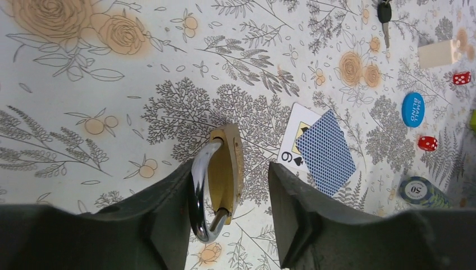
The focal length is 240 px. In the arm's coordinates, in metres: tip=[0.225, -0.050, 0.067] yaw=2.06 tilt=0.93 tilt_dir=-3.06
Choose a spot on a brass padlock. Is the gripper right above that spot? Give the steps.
Brass padlock: pixel (227, 177)
Going straight down, the gripper lands at: (227, 165)
Offset right in the image ≈ 0.000 m
Offset up in the image ≈ -0.008 m
Image right, in the arm's axes = (cos(yaw), sin(yaw)) = (cos(2.06), sin(2.06)) = (-0.470, 0.883)
Image up, in the arm's axes = (-sin(yaw), cos(yaw)) = (-0.883, -0.470)
Move = offset right · image right + offset up · image up = 0.000 · (-0.470, 0.883) + (-0.008) · (-0.883, -0.470) = (0.007, 0.004) m
New position = tip + move = (0.225, -0.050) + (0.007, 0.004) = (0.232, -0.046) m
Length of the move = √(0.007² + 0.004²) = 0.008 m
Lined up (within 0.02 m)? 0.008 < 0.02, so yes
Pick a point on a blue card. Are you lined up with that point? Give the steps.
Blue card: pixel (323, 146)
Going straight down, the gripper lands at: (227, 165)
Offset right in the image ≈ 0.138 m
Offset up in the image ≈ 0.004 m
Image right, in the arm's axes = (cos(yaw), sin(yaw)) = (cos(2.06), sin(2.06)) = (-0.470, 0.883)
Image up, in the arm's axes = (-sin(yaw), cos(yaw)) = (-0.883, -0.470)
Move = offset right · image right + offset up · image up = 0.138 · (-0.470, 0.883) + 0.004 · (-0.883, -0.470) = (-0.068, 0.120) m
New position = tip + move = (0.225, -0.050) + (-0.068, 0.120) = (0.157, 0.070) m
Length of the move = √((-0.068)² + 0.120²) = 0.138 m
Lined up (within 0.02 m)? 0.138 ≥ 0.02, so no
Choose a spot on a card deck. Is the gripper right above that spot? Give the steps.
Card deck: pixel (303, 117)
Going straight down, the gripper lands at: (227, 165)
Offset right in the image ≈ 0.108 m
Offset up in the image ≈ 0.035 m
Image right, in the arm's axes = (cos(yaw), sin(yaw)) = (cos(2.06), sin(2.06)) = (-0.470, 0.883)
Image up, in the arm's axes = (-sin(yaw), cos(yaw)) = (-0.883, -0.470)
Move = offset right · image right + offset up · image up = 0.108 · (-0.470, 0.883) + 0.035 · (-0.883, -0.470) = (-0.082, 0.079) m
New position = tip + move = (0.225, -0.050) + (-0.082, 0.079) = (0.143, 0.029) m
Length of the move = √((-0.082)² + 0.079²) = 0.114 m
Lined up (within 0.02 m)? 0.114 ≥ 0.02, so no
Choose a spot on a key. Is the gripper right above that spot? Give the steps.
Key: pixel (385, 15)
Going straight down, the gripper lands at: (227, 165)
Offset right in the image ≈ 0.237 m
Offset up in the image ≈ 0.164 m
Image right, in the arm's axes = (cos(yaw), sin(yaw)) = (cos(2.06), sin(2.06)) = (-0.470, 0.883)
Image up, in the arm's axes = (-sin(yaw), cos(yaw)) = (-0.883, -0.470)
Move = offset right · image right + offset up · image up = 0.237 · (-0.470, 0.883) + 0.164 · (-0.883, -0.470) = (-0.256, 0.132) m
New position = tip + move = (0.225, -0.050) + (-0.256, 0.132) = (-0.031, 0.082) m
Length of the move = √((-0.256)² + 0.132²) = 0.288 m
Lined up (within 0.02 m)? 0.288 ≥ 0.02, so no
